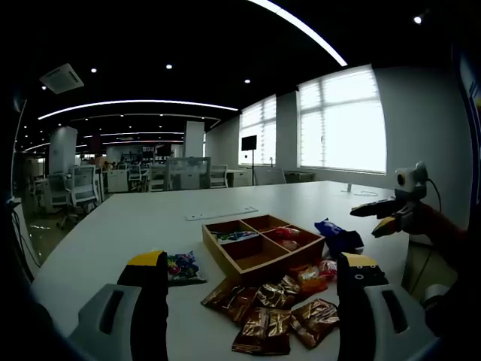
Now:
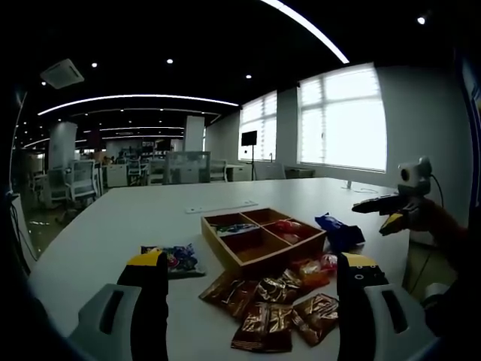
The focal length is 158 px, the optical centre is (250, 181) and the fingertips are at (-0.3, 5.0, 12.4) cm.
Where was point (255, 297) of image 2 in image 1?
[255, 303]
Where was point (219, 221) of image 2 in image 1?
[219, 229]
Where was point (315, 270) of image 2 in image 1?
[313, 276]
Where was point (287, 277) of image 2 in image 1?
[286, 283]
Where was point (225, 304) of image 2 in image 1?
[226, 310]
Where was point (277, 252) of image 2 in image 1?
[276, 259]
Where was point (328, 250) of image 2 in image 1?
[327, 256]
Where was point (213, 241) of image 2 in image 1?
[214, 249]
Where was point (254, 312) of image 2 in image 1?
[254, 317]
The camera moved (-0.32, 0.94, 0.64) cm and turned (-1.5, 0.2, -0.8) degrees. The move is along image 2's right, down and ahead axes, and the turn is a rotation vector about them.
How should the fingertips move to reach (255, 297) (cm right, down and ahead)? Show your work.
Match in image 1: (255, 303)
Lens distortion: too large to triangulate
Depth ≈ 16.0 cm
Right of the camera ≈ 0.7 cm
Down from the camera ≈ 14.6 cm
Offset = (right, down, depth) − fingertips = (0.7, 14.6, 16.0) − (-0.3, 5.0, 12.4) = (1.0, 9.6, 3.6) cm
Would the fingertips close on that exact spot? no
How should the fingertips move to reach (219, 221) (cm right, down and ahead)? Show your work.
Match in image 1: (219, 229)
Lens distortion: small
Without the rotation = (219, 229) rotated by (1.5, -0.2, 0.8) degrees = (218, 224)
Shift in y = 224 − 221 = 3 px, too small to triangulate
Depth ≈ 37.8 cm
Right of the camera ≈ -7.8 cm
Down from the camera ≈ 9.8 cm
Offset = (right, down, depth) − fingertips = (-7.8, 9.8, 37.8) − (-0.3, 5.0, 12.4) = (-7.5, 4.8, 25.4) cm
Would the fingertips close on that exact spot? no
